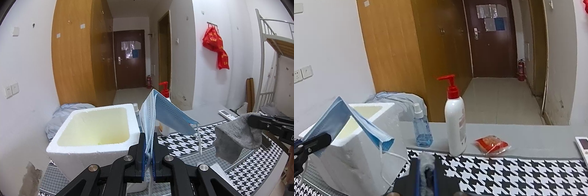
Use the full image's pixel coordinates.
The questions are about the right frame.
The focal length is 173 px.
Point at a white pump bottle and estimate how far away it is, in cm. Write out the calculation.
Position in the image: (454, 130)
Edge pixels: (444, 116), (465, 113)
Size in the image = sqrt((465 - 444)^2 + (116 - 113)^2) = 21 px
Real size: about 5.1 cm
Depth = focal length * real size / size in the image = 173 * 5.1 / 21 = 42.0 cm
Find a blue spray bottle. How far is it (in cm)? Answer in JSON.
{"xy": [422, 132], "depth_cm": 47.6}
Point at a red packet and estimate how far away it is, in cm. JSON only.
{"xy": [491, 144], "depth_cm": 40.2}
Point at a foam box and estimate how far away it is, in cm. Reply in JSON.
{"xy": [357, 160], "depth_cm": 27.5}
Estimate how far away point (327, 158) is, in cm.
28.8
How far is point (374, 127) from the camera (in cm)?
21.8
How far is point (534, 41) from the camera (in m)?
2.014
